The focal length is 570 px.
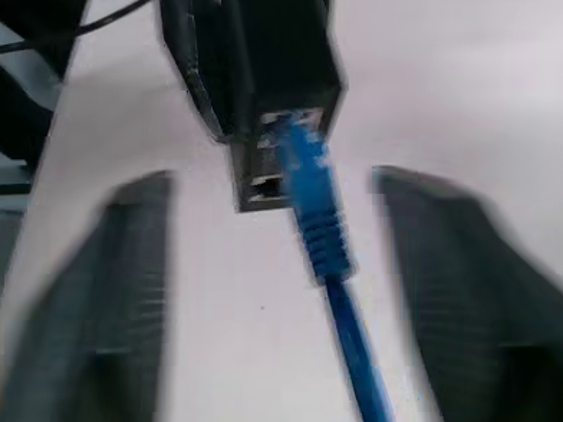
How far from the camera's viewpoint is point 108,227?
8.1 centimetres

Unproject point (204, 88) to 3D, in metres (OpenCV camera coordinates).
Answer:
(-0.017, -0.027, 0.121)

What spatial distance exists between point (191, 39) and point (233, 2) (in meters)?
0.016

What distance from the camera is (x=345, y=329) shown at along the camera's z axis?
0.085 metres

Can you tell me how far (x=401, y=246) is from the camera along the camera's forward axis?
0.096m

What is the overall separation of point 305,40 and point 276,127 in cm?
1.8

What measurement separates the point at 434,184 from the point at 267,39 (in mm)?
41

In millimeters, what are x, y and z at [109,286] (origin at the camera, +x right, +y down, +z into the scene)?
(-21, 9, 70)

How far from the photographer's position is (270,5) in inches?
4.30

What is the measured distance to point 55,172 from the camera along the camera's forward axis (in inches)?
11.48

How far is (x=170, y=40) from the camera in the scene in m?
0.128

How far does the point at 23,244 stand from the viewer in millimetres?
274

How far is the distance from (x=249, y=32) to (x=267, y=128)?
0.020 meters

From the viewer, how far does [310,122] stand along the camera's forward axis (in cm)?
10.1

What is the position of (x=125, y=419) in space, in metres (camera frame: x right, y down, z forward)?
(-0.019, 0.025, 0.069)

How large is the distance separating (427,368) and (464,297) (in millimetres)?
18

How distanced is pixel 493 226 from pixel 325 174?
2.4 centimetres

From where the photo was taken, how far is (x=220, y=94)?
12.1 centimetres
